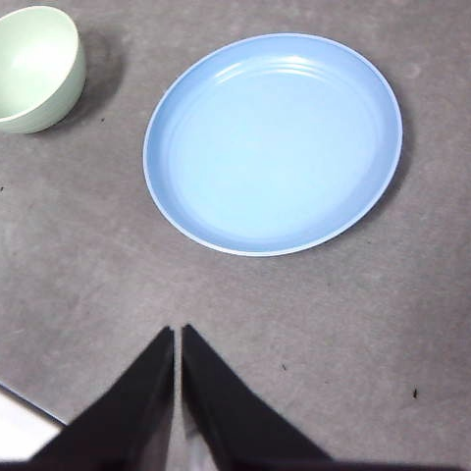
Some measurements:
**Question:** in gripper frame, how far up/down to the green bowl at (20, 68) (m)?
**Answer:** 0.066m up.

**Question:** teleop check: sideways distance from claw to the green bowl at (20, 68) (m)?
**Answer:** 0.165m left.

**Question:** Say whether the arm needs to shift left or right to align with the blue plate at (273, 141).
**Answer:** Right.

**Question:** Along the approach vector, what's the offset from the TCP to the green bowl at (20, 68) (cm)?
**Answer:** About 40.0cm.

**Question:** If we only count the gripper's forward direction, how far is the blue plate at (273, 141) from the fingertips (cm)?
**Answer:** About 27.2cm.

